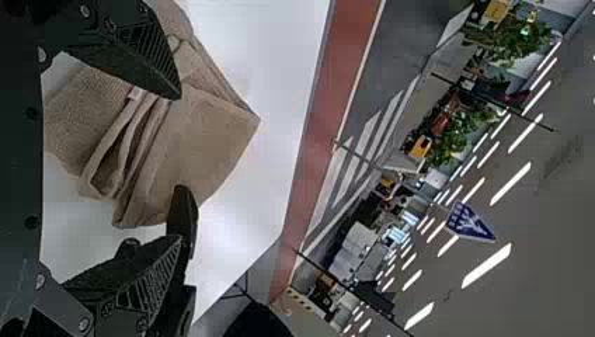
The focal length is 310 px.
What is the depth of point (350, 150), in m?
3.53
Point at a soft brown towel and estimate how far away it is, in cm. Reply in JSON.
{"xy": [141, 143], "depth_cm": 32.3}
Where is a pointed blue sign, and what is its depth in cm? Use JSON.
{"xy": [465, 225], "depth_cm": 305.9}
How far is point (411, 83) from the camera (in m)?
5.99
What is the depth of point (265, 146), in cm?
59.1
